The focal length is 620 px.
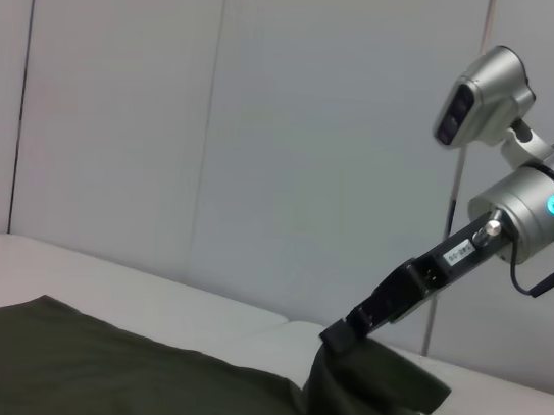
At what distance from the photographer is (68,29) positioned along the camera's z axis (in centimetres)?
109.0

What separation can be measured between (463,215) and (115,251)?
0.578 meters

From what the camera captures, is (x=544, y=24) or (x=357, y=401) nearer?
(x=357, y=401)

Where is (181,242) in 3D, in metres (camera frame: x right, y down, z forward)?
(-0.155, 0.056, 0.998)

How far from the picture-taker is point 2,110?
43.41 inches

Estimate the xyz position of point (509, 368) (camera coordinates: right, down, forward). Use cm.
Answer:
(28.3, 19.7, 76.5)

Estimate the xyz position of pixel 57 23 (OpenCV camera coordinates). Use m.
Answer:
(-0.384, -0.321, 1.099)

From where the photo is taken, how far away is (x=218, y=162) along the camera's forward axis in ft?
3.166

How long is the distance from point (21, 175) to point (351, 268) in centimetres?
65.2

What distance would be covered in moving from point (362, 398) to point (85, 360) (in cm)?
26.9

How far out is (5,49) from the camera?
108.8cm

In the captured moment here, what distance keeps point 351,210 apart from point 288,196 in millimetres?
100

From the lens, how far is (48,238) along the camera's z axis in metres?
1.119

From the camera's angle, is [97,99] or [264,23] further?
[97,99]

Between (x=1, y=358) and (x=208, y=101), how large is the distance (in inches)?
20.88

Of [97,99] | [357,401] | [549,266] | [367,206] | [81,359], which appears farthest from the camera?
[97,99]

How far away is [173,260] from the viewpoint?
1.004 metres

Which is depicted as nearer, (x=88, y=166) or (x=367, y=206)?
(x=367, y=206)

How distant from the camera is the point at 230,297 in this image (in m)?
0.950

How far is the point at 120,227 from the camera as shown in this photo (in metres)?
1.052

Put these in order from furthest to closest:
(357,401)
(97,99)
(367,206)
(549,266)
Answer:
(97,99) → (367,206) → (549,266) → (357,401)

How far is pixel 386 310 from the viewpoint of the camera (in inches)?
18.07

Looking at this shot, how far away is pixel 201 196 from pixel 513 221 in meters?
0.604
